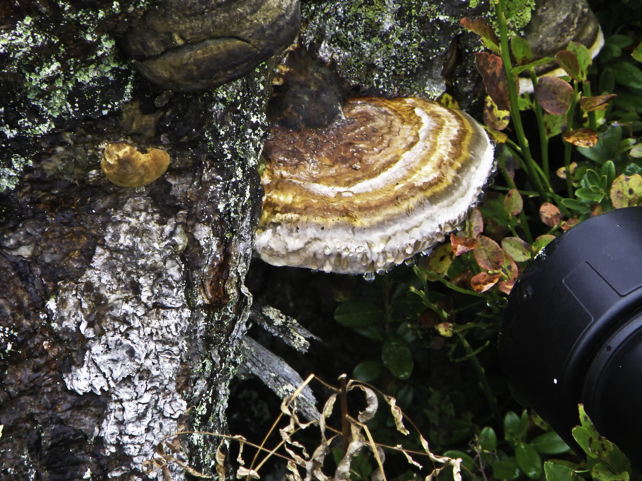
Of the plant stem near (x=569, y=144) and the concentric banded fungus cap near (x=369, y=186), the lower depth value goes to the concentric banded fungus cap.
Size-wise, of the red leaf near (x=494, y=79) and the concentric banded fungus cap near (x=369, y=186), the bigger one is the concentric banded fungus cap.
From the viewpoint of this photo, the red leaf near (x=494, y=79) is 228 millimeters away.
